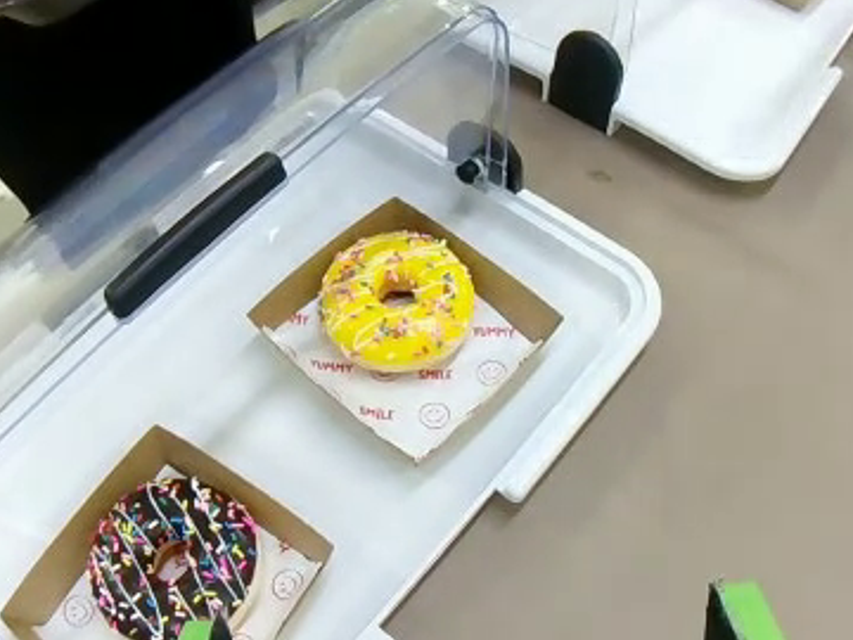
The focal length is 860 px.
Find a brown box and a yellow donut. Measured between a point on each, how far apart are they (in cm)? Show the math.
Brown box: pixel (58, 565), depth ≈ 43.0 cm
Yellow donut: pixel (396, 292), depth ≈ 51.7 cm
Difference across the image ≈ 23.9 cm
Depth difference = 51.7 − 43.0 = 8.7 cm
Straight-line distance = √(difference across the image² + depth difference²) = √(23.9² + 8.7²) = 25.4 cm
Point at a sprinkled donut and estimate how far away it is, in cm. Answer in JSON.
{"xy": [174, 548], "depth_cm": 42.1}
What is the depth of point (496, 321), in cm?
53.0
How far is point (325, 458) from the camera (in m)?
0.488
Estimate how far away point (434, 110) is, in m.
0.482
